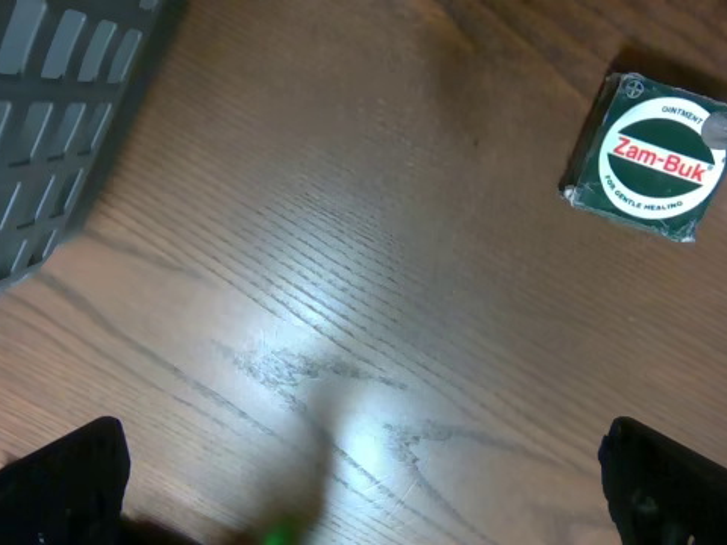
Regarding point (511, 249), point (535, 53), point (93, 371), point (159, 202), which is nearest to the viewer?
point (535, 53)

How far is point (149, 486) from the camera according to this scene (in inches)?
13.86

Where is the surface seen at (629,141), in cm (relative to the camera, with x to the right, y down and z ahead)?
(12.4, -6.1, 22.9)

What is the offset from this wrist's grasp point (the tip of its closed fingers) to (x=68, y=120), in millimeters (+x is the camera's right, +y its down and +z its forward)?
(-125, -99, 113)

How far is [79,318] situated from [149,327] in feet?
0.163

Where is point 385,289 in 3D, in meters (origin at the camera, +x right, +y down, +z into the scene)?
(0.013, 0.010, 0.290)

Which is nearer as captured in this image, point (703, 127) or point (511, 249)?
point (703, 127)

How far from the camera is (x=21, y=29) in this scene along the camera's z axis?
15.6 cm

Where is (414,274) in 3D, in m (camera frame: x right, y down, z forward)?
(0.029, 0.001, 0.285)

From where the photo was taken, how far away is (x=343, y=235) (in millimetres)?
285

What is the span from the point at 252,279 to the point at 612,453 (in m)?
0.240

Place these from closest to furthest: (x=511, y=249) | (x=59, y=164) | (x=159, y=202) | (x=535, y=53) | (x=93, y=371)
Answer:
(x=59, y=164)
(x=535, y=53)
(x=511, y=249)
(x=159, y=202)
(x=93, y=371)

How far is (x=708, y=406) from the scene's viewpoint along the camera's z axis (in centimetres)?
28.2

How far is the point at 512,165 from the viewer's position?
0.862 ft

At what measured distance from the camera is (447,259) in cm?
28.1

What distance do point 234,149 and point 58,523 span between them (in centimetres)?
23.0

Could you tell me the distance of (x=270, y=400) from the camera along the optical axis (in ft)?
1.050

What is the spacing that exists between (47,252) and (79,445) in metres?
0.222

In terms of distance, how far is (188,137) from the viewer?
0.924 feet

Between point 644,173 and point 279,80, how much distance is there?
7.51 inches

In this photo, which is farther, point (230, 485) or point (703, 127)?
point (230, 485)

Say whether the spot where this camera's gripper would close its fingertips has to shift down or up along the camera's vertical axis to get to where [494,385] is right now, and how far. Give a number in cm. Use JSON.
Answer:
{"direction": "down", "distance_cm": 3.4}

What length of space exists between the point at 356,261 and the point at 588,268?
129 millimetres

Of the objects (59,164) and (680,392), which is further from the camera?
(680,392)

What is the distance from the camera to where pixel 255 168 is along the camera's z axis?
282 millimetres

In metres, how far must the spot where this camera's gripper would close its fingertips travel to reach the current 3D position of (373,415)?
0.225

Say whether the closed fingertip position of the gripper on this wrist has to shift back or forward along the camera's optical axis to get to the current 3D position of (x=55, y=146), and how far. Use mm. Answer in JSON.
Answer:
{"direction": "forward", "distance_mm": 115}
